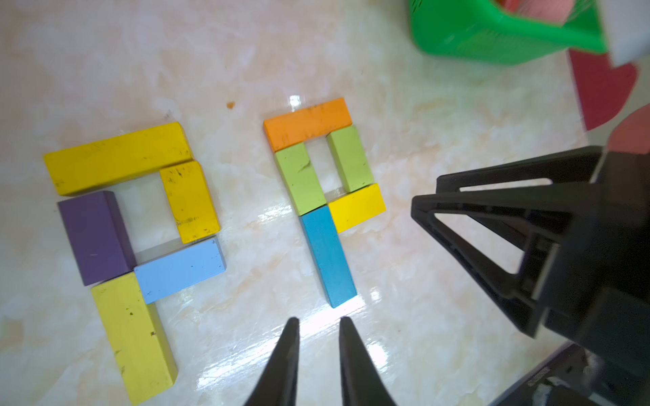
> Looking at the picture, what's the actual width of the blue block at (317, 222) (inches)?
It's about 1.1 inches across.
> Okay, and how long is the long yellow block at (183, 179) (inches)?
I make the long yellow block at (183, 179) about 2.3 inches.
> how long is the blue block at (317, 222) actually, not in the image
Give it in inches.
I'd say 3.5 inches.
